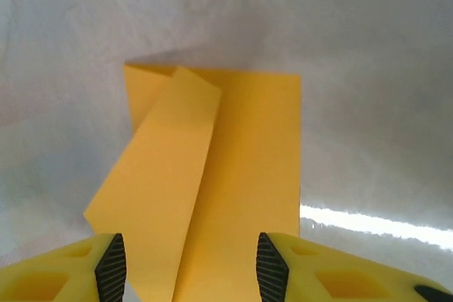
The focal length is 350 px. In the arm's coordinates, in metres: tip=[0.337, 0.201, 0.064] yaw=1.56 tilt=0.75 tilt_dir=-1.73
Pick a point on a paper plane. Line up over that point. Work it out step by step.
Paper plane: at (211, 181)
Where the gripper would land: (286, 176)
Error right in the picture: about -0.036 m
Error up in the picture: about -0.015 m
Picture right, in the arm's axes = (cos(yaw), sin(yaw)) = (cos(1.56), sin(1.56)) = (0.011, 1.000)
Picture up, in the arm's axes = (-sin(yaw), cos(yaw)) = (-1.000, 0.011)
Move = error right * picture right + error up * picture up = -0.036 * (0.011, 1.000) + (-0.015) * (-1.000, 0.011) = (0.015, -0.036) m
Goal = tip + move = (0.337, 0.201) + (0.015, -0.036) = (0.352, 0.165) m
Distance to move = sqrt(0.015^2 + (-0.036)^2) = 0.039 m
Lined up to begin with (within 0.02 m)? 0.039 >= 0.02, so no
